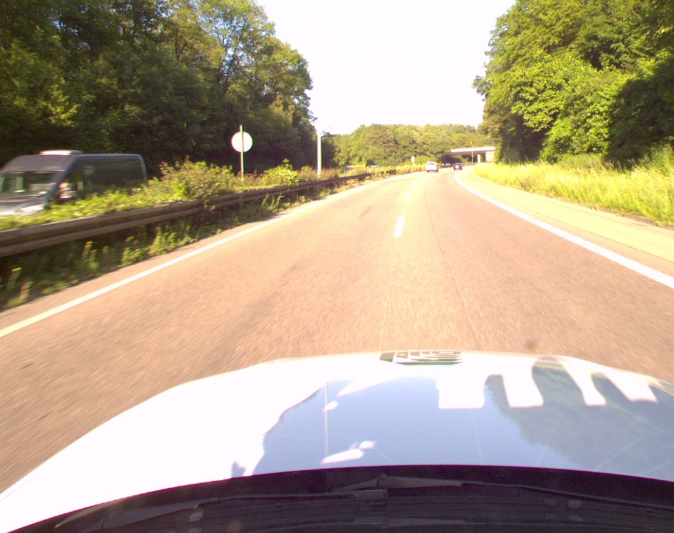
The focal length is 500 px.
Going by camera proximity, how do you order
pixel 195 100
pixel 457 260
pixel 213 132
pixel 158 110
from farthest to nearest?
1. pixel 195 100
2. pixel 213 132
3. pixel 158 110
4. pixel 457 260

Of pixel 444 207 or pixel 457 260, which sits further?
pixel 444 207

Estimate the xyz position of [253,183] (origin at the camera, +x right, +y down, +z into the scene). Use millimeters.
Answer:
(-3007, -3087, 18989)

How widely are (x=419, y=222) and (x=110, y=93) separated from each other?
35050 millimetres

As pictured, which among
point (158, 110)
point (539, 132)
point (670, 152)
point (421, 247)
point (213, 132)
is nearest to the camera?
point (421, 247)

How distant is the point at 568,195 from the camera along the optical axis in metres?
19.3

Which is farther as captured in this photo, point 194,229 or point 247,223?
point 247,223

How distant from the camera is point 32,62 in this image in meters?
32.0

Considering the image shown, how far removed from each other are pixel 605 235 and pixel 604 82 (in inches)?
747

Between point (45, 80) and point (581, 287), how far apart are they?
1340 inches

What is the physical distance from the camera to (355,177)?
38695 millimetres

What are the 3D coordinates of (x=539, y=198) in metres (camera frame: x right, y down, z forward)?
(9.08, -2.90, 21.11)

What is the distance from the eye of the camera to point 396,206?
1810cm

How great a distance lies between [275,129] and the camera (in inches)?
2670

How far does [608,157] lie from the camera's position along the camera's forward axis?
892 inches

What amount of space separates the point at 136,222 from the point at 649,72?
74.0 ft

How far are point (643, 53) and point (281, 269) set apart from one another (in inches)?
1115

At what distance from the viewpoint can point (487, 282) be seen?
254 inches

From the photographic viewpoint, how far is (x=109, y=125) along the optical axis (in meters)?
37.3

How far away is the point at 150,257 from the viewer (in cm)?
917

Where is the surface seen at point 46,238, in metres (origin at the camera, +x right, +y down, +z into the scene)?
(-3.82, -0.46, 7.45)

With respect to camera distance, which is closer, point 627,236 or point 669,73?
point 627,236

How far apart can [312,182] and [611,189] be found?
13.7m
